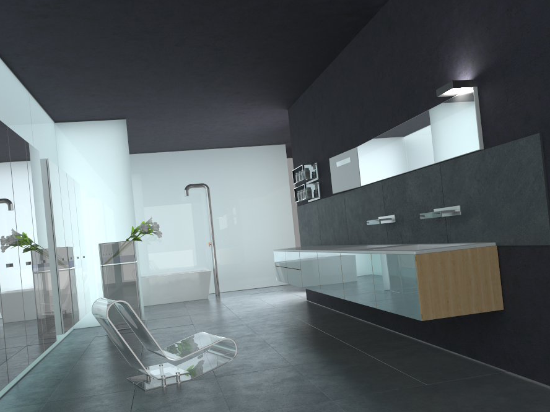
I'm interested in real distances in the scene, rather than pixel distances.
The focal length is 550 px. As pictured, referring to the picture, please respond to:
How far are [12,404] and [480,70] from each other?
510cm

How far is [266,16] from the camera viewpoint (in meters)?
6.26

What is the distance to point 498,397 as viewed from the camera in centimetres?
391

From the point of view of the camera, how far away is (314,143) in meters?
9.35

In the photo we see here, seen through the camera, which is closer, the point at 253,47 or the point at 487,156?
the point at 487,156

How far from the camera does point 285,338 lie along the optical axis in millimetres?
6998

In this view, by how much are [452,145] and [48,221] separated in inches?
192

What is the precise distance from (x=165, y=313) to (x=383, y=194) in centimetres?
596

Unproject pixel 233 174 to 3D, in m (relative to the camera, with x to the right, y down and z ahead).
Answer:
(-1.09, -0.82, 14.53)

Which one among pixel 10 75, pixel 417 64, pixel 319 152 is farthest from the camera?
pixel 319 152

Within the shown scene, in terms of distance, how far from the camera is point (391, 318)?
6.78m

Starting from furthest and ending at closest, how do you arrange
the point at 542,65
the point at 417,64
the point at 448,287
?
the point at 417,64 → the point at 448,287 → the point at 542,65

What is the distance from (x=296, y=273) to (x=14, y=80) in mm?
4716

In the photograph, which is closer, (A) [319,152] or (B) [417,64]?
(B) [417,64]

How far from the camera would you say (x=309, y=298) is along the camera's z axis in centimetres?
1051

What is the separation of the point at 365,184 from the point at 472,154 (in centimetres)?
246

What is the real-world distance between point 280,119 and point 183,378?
7.43m

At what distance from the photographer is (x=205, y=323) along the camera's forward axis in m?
9.01

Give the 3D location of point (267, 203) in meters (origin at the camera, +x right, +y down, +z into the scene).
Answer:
(-0.21, -0.07, 14.65)

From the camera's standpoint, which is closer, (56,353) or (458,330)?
(458,330)

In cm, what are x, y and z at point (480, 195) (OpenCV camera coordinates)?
(175, -9, 468)

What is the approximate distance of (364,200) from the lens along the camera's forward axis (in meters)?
7.29

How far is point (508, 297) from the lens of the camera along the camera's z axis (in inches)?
175
